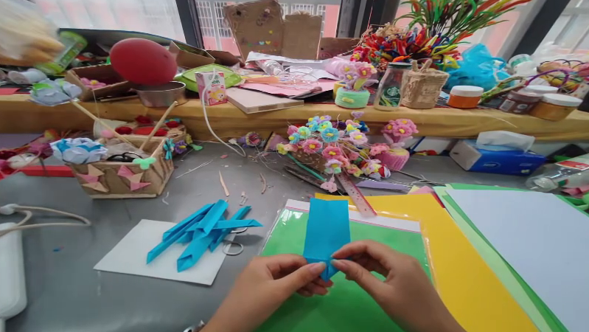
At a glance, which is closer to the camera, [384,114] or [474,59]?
[384,114]

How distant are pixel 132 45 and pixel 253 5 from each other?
0.670m

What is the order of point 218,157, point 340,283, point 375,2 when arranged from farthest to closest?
point 375,2
point 218,157
point 340,283

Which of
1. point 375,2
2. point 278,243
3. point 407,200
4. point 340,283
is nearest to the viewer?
point 340,283

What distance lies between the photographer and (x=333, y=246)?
0.867ft

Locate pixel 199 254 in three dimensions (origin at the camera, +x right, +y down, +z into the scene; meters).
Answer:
(-0.117, 0.144, 0.311)

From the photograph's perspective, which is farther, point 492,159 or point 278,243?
point 492,159

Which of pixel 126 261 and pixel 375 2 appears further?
pixel 375 2

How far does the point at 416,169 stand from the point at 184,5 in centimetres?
110.6

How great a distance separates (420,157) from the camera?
58.9 cm

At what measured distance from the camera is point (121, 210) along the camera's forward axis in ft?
1.226

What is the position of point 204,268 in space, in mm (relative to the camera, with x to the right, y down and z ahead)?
(-107, 161, 303)

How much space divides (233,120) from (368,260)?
16.79 inches

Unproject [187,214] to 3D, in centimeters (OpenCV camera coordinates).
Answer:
(-16.6, 9.7, 37.9)

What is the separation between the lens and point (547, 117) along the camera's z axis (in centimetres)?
47.7

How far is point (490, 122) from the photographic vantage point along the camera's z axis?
49.8 cm

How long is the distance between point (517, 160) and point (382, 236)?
1.363ft

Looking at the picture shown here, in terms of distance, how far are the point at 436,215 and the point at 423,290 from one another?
0.677 feet

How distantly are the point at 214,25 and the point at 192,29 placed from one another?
121 mm

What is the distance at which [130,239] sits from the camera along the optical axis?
330 millimetres

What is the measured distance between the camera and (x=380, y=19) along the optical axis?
80.1 cm

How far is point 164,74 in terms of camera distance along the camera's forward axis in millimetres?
457

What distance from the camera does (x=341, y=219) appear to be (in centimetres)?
27.4
